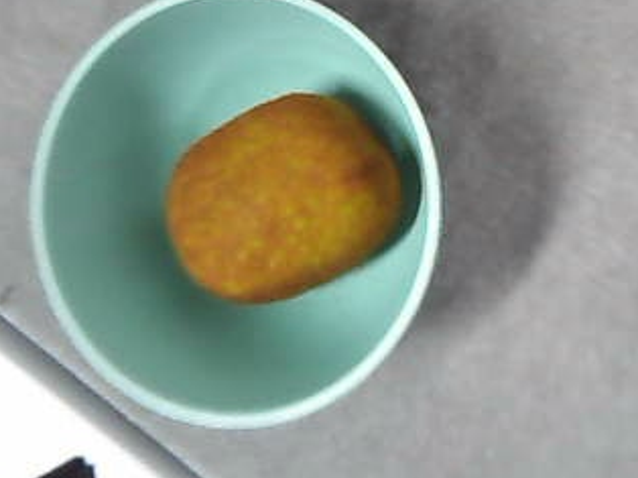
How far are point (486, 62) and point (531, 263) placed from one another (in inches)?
2.55

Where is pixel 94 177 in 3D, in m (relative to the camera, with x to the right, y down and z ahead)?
(-0.066, -0.018, 0.285)

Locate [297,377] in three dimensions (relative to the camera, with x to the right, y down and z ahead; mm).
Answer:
(-6, 39, 263)

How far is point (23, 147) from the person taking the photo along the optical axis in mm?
344

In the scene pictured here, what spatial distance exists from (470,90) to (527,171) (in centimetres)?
3.2

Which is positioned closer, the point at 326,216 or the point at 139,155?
the point at 326,216

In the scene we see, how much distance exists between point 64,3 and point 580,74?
182 mm

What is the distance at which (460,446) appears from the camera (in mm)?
287

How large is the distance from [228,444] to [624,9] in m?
0.191

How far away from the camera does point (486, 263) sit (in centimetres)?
28.4

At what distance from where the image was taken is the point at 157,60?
0.907ft

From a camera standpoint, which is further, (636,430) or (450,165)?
(450,165)

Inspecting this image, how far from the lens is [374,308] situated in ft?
0.904

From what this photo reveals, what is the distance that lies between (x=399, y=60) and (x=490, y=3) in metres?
0.034

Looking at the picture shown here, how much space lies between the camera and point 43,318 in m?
0.342

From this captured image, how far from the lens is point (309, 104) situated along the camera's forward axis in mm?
265

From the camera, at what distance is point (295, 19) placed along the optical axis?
0.258 m

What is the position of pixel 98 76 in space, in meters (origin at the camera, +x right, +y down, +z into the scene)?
(-0.061, -0.046, 0.270)

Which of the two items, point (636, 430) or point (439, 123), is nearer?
point (636, 430)

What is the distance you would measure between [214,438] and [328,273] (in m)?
0.085

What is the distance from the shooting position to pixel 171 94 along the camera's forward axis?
288mm
